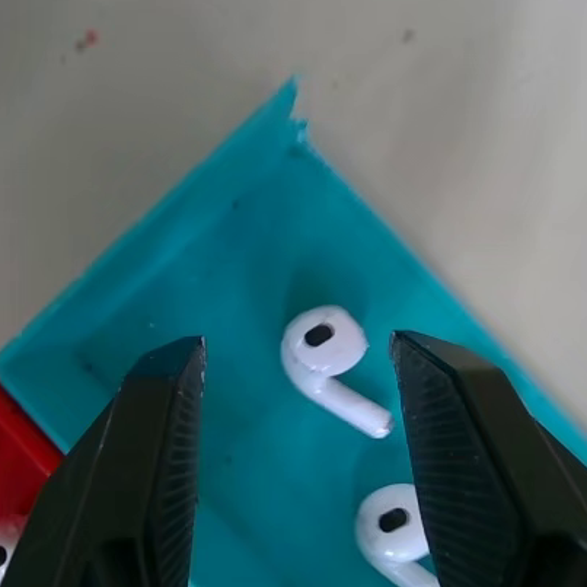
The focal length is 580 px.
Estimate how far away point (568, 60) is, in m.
0.140
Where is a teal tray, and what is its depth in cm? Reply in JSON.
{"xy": [264, 238], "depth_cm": 13.2}
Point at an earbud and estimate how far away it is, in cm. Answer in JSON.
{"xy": [325, 341], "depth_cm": 12.6}
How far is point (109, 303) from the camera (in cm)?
12.6
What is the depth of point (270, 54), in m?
0.140
